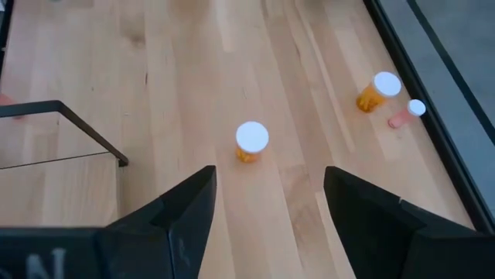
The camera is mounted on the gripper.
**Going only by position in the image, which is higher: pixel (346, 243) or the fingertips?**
the fingertips

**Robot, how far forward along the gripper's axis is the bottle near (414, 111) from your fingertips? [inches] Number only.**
11.4

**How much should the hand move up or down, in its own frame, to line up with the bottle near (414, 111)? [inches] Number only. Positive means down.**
1.6

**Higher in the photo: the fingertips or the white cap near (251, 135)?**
the white cap near (251, 135)

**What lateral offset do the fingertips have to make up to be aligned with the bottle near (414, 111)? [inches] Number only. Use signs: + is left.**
-10.0

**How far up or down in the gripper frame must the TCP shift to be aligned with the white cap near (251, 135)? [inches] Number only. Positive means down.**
2.4

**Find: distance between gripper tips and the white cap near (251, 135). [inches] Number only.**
9.4

